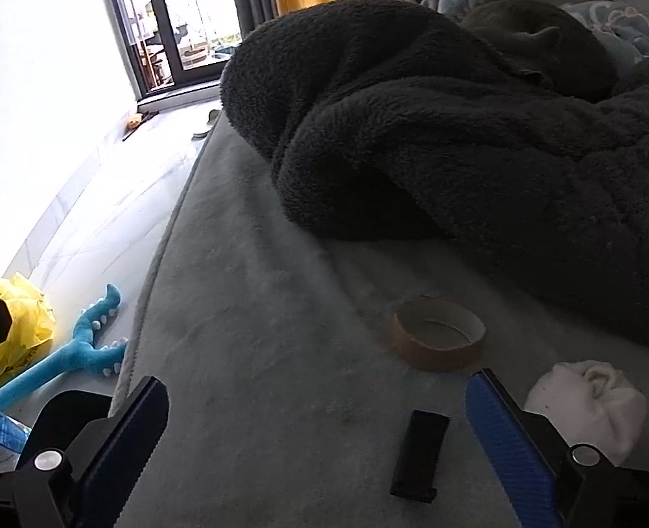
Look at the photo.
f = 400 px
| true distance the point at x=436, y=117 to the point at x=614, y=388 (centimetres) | 18.5 |
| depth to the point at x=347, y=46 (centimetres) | 28.6 |
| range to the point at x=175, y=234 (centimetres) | 37.4 |
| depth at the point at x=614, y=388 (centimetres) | 15.4 |
